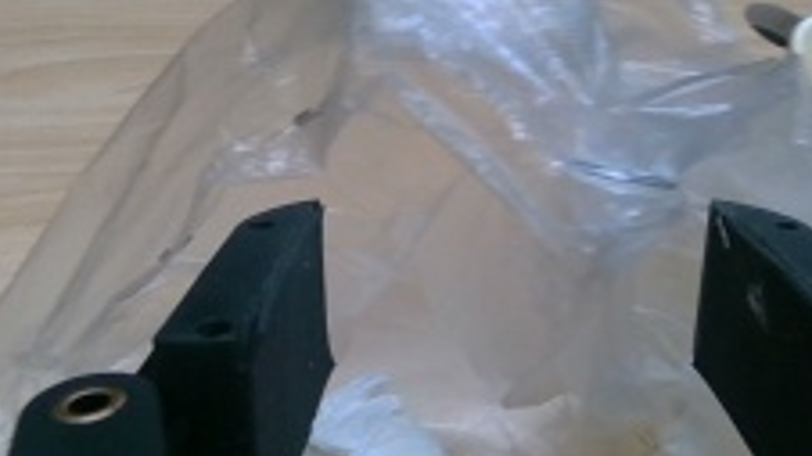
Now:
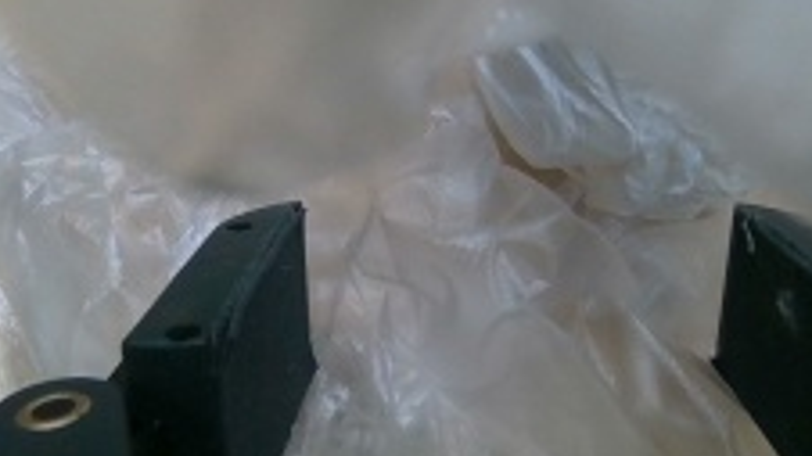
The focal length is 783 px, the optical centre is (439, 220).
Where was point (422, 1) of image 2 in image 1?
hidden
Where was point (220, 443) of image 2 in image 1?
on the gripper
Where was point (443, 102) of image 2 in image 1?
out of view
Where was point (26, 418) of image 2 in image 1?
on the gripper
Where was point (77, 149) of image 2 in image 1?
out of view
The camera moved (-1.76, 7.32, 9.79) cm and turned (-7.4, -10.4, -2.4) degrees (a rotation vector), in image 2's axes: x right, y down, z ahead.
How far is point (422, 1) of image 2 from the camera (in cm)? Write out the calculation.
Same point in image 1: hidden, so can't triangulate
Depth by eye ≈ 13.6 cm
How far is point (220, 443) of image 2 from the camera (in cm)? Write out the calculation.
Same point in image 1: it moves with the camera, so can't triangulate
Depth by eye ≈ 6.9 cm
